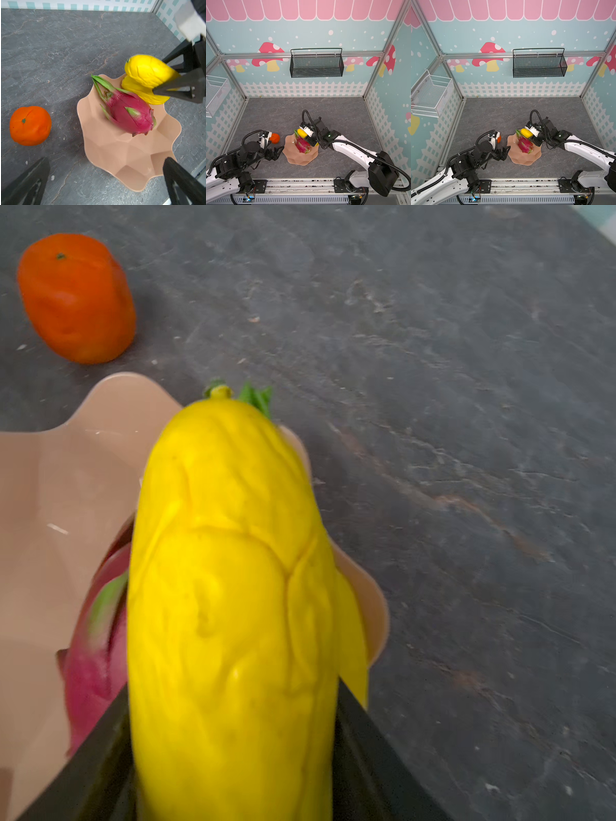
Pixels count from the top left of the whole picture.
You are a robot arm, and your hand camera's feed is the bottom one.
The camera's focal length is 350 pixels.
Q1. Could you estimate how far pixel (398, 338) is from the camera?
A1. 30.9 cm

Q2. Measure how far pixel (503, 534) and the mandarin located at (75, 295) are from each other.
A2. 33.0 cm

Q3. please estimate depth for pixel (33, 563)
A3. 18.1 cm

Q4. Depth to the mandarin located at (75, 295), please.
A4. 18.7 cm

Q5. Can you tell how far pixel (356, 354) is from the camera?
A5. 29.6 cm

Q6. Under 10 cm from the camera, pixel (160, 677)? Yes or no?
A6. yes

Q7. Distance from camera: which is greater, pixel (514, 261) or pixel (503, 534)?
A7. pixel (514, 261)

